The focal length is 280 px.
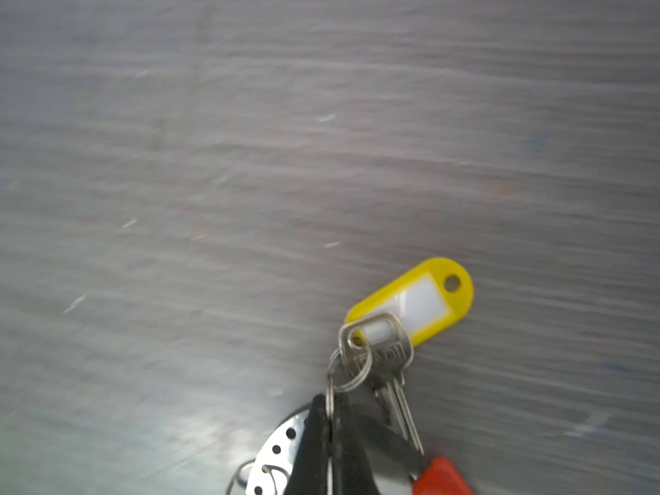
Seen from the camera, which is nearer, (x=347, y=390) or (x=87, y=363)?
(x=347, y=390)

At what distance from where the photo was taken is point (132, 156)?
123 millimetres

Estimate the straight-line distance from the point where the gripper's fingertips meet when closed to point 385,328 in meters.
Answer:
0.03

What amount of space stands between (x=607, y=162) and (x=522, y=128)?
0.03 metres

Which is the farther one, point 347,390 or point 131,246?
point 131,246

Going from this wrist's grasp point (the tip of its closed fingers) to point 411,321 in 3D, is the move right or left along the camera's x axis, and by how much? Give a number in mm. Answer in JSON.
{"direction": "right", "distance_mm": 30}

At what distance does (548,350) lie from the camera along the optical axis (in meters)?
0.09

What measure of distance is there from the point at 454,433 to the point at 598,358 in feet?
0.17

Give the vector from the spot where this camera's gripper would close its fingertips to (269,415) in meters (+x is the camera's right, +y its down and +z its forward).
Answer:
(-0.022, 0.009, 0.012)

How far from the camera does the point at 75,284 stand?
0.12 meters

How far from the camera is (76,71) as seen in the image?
0.13 m

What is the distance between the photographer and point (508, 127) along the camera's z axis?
0.10 metres

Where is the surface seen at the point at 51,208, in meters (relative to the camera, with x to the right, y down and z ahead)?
(-0.128, -0.017, 0.127)

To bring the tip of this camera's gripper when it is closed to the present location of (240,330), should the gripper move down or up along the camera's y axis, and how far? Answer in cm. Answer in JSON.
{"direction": "up", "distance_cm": 2.1}

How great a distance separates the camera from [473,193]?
0.331ft

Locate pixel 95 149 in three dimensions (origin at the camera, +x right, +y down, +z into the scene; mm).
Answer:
(-106, -42, 126)

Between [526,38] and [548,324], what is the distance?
0.10 metres

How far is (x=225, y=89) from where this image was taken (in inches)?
4.65

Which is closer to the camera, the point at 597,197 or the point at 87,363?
the point at 597,197

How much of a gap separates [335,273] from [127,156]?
105 millimetres

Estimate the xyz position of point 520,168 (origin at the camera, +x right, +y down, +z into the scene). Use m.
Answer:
(0.068, -0.026, 0.099)

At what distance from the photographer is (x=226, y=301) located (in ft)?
0.37

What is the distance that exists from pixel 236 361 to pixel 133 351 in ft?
0.15

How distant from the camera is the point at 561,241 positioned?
9.5 cm

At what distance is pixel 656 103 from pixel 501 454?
0.403 feet
